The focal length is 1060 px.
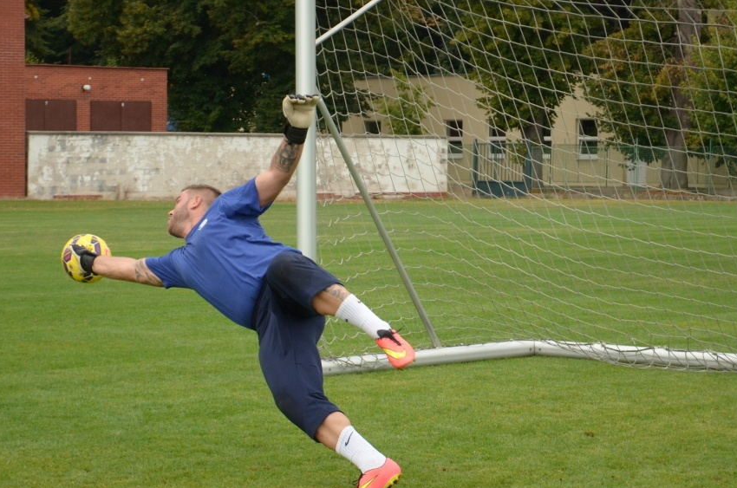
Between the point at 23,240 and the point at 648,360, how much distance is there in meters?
14.3

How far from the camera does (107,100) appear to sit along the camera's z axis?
131ft

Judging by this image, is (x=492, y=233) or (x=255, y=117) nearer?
(x=492, y=233)

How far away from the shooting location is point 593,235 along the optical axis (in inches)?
720

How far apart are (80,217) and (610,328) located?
61.6 ft

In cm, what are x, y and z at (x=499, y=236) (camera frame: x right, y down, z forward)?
(174, -10, 1406)

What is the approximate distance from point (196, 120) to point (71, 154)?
12.7m

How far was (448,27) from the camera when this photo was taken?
10228 millimetres

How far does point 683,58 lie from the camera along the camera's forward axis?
10767 millimetres

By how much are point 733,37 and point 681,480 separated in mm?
6595

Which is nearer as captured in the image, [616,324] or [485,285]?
[616,324]

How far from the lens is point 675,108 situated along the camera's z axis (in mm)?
9599

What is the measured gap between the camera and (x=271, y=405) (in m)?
7.18

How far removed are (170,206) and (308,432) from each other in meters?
28.3

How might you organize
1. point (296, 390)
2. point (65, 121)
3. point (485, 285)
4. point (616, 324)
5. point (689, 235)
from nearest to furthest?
point (296, 390)
point (616, 324)
point (485, 285)
point (689, 235)
point (65, 121)

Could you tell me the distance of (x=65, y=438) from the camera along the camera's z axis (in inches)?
247

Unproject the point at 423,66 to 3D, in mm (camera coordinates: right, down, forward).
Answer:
(563, -1814, 10946)

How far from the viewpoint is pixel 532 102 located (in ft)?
35.7

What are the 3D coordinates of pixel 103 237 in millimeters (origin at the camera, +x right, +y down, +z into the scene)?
(-4920, -110, 19774)

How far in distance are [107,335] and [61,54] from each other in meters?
45.8

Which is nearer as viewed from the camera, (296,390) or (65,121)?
(296,390)

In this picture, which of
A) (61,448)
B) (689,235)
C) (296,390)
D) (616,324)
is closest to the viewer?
(296,390)

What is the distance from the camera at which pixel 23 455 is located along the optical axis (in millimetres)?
5864
